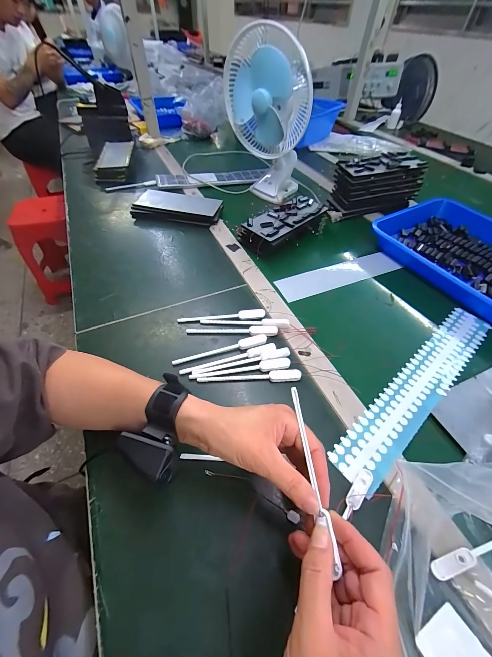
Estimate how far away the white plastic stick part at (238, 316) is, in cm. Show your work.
Edges: (177, 319), (266, 314)
Actual span ≈ 14.9 cm
Span in the image = sqrt((266 - 177)^2 + (319 - 314)^2) = 89 px
Focal length ≈ 260 px
Depth = focal length * actual span / span in the image = 260 * 14.9 / 89 = 43.5 cm
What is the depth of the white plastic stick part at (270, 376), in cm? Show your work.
Edges: (195, 378), (301, 378)
Actual span ≈ 14.9 cm
Span in the image = 301 - 195 = 106 px
Depth = focal length * actual span / span in the image = 260 * 14.9 / 106 = 36.5 cm
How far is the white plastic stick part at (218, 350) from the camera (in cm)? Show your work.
Edges: (174, 366), (253, 341)
Actual span ≈ 12.6 cm
Span in the image = sqrt((253 - 174)^2 + (366 - 341)^2) = 83 px
Depth = focal length * actual span / span in the image = 260 * 12.6 / 83 = 39.5 cm
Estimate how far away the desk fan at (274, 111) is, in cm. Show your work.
Edges: (269, 19), (269, 202)
Actual span ≈ 44.3 cm
Span in the image = 202 - 19 = 183 px
Depth = focal length * actual span / span in the image = 260 * 44.3 / 183 = 62.9 cm
